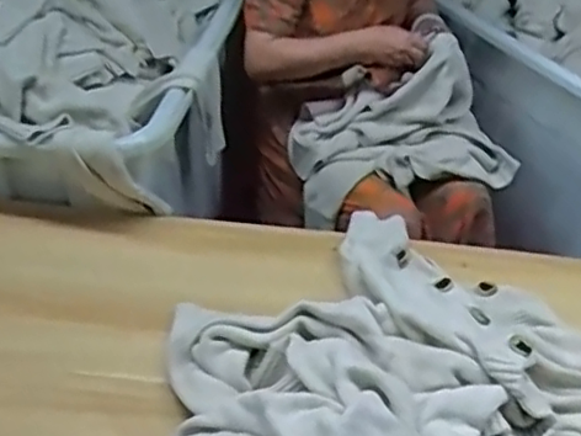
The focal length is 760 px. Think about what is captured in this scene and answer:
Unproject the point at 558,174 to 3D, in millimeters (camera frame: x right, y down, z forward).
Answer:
(546, -89, 1551)

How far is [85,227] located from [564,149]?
3.163 feet

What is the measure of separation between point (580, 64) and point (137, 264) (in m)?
1.103

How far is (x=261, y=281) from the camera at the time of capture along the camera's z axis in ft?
3.583

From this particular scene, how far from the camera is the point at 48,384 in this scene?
0.848 meters

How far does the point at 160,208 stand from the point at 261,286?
0.195 meters

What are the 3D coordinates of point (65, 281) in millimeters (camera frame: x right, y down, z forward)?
(-294, 83, 1003)

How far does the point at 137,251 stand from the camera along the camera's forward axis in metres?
1.068

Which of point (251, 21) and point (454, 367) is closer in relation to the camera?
point (454, 367)

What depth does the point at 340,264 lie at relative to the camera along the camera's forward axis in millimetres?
1081

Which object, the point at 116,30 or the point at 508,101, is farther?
the point at 508,101

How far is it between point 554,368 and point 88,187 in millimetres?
685

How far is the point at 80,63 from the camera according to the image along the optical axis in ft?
4.285

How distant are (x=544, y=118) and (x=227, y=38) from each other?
667 mm

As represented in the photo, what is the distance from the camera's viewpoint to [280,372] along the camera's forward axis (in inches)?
32.36

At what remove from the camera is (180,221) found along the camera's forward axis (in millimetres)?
1125

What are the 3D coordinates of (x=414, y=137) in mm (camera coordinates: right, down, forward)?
(237, -155, 1460)

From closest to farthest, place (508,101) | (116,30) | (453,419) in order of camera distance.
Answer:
(453,419), (116,30), (508,101)

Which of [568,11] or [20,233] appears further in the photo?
[568,11]

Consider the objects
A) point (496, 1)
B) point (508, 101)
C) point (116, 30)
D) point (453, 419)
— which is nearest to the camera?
point (453, 419)

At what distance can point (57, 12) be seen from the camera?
133.7cm

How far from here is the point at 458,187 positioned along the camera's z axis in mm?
1442

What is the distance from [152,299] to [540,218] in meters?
0.899
